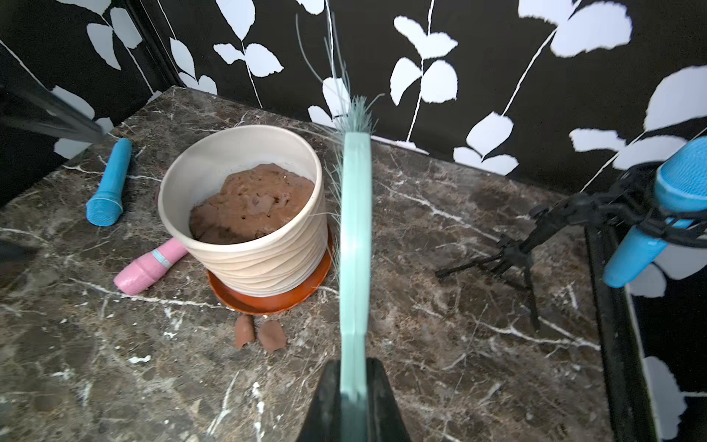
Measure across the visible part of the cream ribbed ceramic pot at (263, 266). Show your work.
Real size: about 23.8 cm
Opposite edges: (194, 144), (317, 265)
Size in the image = sqrt((317 - 194)^2 + (265 - 144)^2) = 173 px
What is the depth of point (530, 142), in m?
0.516
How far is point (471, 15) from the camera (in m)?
0.407
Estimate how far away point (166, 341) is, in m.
0.374
